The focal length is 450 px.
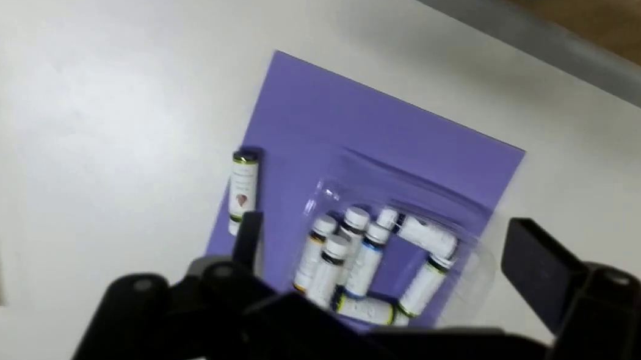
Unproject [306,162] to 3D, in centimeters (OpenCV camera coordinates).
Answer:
(-1.3, -1.7, 43.0)

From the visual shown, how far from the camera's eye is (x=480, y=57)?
41.5 centimetres

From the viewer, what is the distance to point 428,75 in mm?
416

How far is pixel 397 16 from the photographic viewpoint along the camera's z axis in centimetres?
39.7

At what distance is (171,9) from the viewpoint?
378 mm

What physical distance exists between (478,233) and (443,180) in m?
0.072

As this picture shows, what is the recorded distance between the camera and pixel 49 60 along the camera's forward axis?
1.255 ft

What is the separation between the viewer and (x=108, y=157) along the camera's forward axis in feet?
1.356

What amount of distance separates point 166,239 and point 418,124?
27.1 centimetres

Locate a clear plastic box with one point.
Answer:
(331,192)

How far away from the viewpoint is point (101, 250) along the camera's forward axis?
1.448ft

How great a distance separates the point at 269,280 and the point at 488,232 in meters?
0.233

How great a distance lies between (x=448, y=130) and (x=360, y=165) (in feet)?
0.294

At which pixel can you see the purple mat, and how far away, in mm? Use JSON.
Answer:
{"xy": [300, 99], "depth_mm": 411}

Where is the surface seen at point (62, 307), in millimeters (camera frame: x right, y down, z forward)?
(-269, 134, 457)

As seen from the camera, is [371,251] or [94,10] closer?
[94,10]

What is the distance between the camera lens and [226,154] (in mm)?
422

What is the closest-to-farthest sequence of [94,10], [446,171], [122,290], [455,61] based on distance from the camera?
[122,290] < [94,10] < [455,61] < [446,171]

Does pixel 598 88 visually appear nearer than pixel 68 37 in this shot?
No
